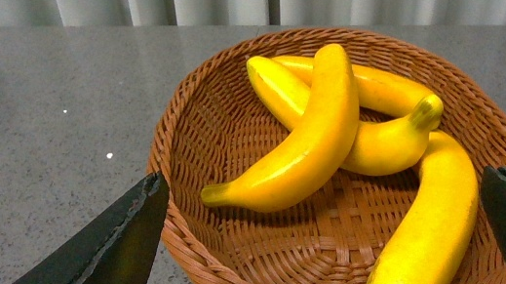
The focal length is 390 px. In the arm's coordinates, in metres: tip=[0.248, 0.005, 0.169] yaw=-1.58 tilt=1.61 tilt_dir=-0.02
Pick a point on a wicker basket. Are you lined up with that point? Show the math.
Wicker basket: at (296, 263)
Spot straight below the gripper: below the image
Error right in the image ≈ -0.002 m
Error up in the image ≈ 0.089 m
Image right, in the arm's axes = (cos(yaw), sin(yaw)) = (cos(-1.58), sin(-1.58)) = (-0.009, -1.000)
Image up, in the arm's axes = (-sin(yaw), cos(yaw)) = (1.000, -0.009)
Move = error right × image right + error up × image up = -0.002 × (-0.009, -1.000) + 0.089 × (1.000, -0.009) = (0.089, 0.001) m
New position = tip + move = (0.248, 0.005) + (0.089, 0.001) = (0.337, 0.006) m
Distance to move = √(0.089² + 0.001²) = 0.089 m
Lined up (within 0.02 m)? 0.089 ≥ 0.02, so no
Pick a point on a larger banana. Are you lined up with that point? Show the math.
Larger banana: at (388, 147)
Spot straight below the gripper: below the image
Error right in the image ≈ 0.066 m
Error up in the image ≈ 0.147 m
Image right, in the arm's axes = (cos(yaw), sin(yaw)) = (cos(-1.58), sin(-1.58)) = (-0.009, -1.000)
Image up, in the arm's axes = (-sin(yaw), cos(yaw)) = (1.000, -0.009)
Move = error right × image right + error up × image up = 0.066 × (-0.009, -1.000) + 0.147 × (1.000, -0.009) = (0.146, -0.067) m
New position = tip + move = (0.248, 0.005) + (0.146, -0.067) = (0.394, -0.062) m
Distance to move = √(0.146² + (-0.067)²) = 0.161 m
Lined up (within 0.02 m)? 0.161 ≥ 0.02, so no
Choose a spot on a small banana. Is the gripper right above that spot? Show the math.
Small banana: at (301, 164)
Spot straight below the gripper: below the image
Error right in the image ≈ 0.003 m
Error up in the image ≈ 0.121 m
Image right, in the arm's axes = (cos(yaw), sin(yaw)) = (cos(-1.58), sin(-1.58)) = (-0.009, -1.000)
Image up, in the arm's axes = (-sin(yaw), cos(yaw)) = (1.000, -0.009)
Move = error right × image right + error up × image up = 0.003 × (-0.009, -1.000) + 0.121 × (1.000, -0.009) = (0.121, -0.004) m
New position = tip + move = (0.248, 0.005) + (0.121, -0.004) = (0.369, 0.001) m
Distance to move = √(0.121² + (-0.004)²) = 0.121 m
Lined up (within 0.02 m)? 0.121 ≥ 0.02, so no
